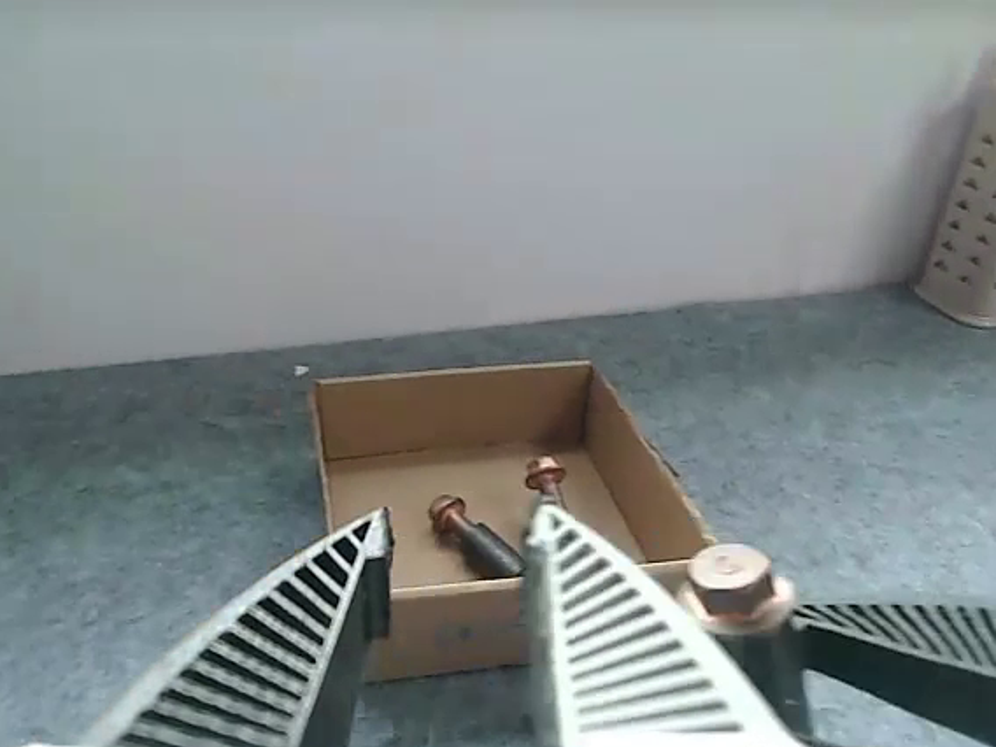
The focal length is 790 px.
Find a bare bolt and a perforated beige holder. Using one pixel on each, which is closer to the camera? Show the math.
Bare bolt: pixel (728, 574), depth ≈ 14.6 cm
Perforated beige holder: pixel (958, 277), depth ≈ 59.8 cm
Comparison: 14.6 < 59.8
Answer: bare bolt
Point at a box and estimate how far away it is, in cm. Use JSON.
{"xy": [405, 439], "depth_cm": 43.1}
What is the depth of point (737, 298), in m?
0.611
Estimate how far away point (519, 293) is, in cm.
55.5
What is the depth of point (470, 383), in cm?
42.0
